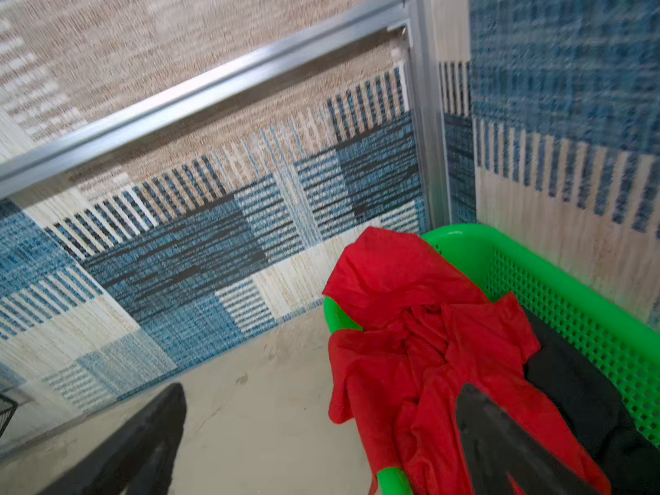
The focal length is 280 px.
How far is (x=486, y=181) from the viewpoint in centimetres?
37.4

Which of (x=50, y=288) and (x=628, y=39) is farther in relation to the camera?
(x=50, y=288)

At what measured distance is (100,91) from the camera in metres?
0.316

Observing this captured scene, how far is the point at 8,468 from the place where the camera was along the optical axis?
47.7 centimetres

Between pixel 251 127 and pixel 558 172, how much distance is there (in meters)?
0.357

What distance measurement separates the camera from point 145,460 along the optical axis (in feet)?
0.239

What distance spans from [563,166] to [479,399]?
269 mm

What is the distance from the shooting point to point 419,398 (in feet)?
0.969

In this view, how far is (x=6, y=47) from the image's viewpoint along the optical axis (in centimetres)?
27.9

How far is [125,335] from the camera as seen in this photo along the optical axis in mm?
484

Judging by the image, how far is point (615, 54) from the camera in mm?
195

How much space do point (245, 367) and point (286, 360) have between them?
7.7 cm

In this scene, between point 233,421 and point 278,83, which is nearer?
point 278,83

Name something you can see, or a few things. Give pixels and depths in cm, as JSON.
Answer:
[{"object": "black t-shirt", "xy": [573, 386], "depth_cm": 28.4}, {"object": "green perforated basket", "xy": [616, 326], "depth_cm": 26.3}, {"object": "bright red t-shirt", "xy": [410, 334], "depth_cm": 36.9}]

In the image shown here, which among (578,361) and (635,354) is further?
(578,361)

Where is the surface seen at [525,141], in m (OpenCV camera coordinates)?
(0.199, -0.102, 0.289)

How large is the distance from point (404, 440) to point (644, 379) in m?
0.214

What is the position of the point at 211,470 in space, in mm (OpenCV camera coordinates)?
(-159, 280, 369)
